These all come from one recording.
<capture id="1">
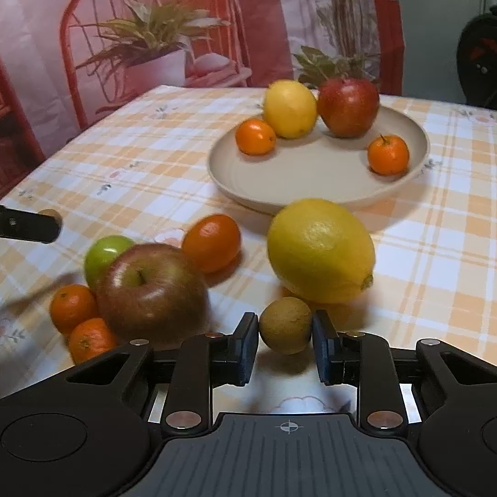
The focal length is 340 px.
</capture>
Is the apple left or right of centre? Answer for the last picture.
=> right
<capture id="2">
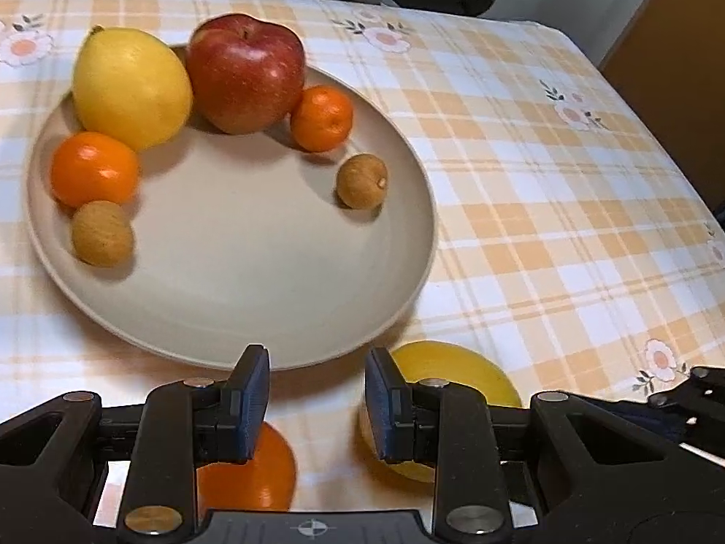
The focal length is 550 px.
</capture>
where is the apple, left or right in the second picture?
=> left
